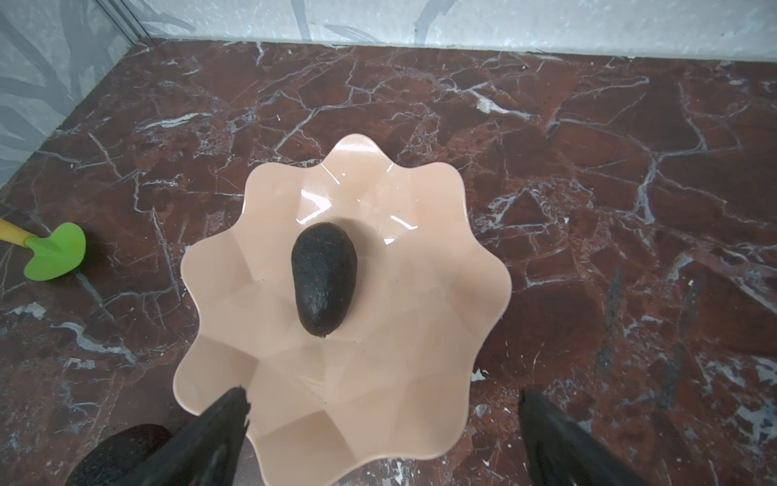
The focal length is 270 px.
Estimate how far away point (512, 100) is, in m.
0.339
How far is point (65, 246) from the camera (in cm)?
34.1
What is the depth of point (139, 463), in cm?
19.4
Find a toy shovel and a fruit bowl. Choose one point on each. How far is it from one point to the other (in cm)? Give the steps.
Toy shovel: pixel (58, 250), depth ~ 34.1 cm
Fruit bowl: pixel (357, 395), depth ~ 20.8 cm
Difference across the image ~ 39.8 cm
Depth difference = 34.1 - 20.8 = 13.3 cm
Total distance = sqrt(difference across the image**2 + depth difference**2) = sqrt(39.8**2 + 13.3**2) = 42.0 cm
